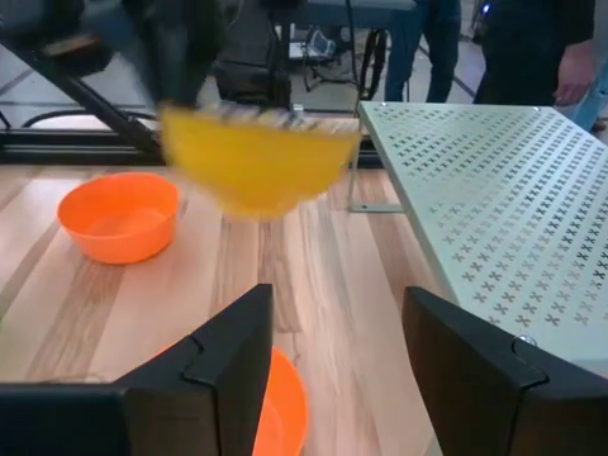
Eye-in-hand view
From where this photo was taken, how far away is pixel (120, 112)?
roughly 21.1 in
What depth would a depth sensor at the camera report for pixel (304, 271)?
roughly 16.6 in
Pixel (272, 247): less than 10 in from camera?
nope
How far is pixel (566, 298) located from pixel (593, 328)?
roughly 0.8 in
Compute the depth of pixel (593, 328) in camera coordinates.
roughly 8.1 in
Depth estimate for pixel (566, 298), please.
roughly 8.7 in
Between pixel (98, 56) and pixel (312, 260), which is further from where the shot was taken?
pixel (312, 260)
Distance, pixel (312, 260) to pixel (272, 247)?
roughly 1.8 in
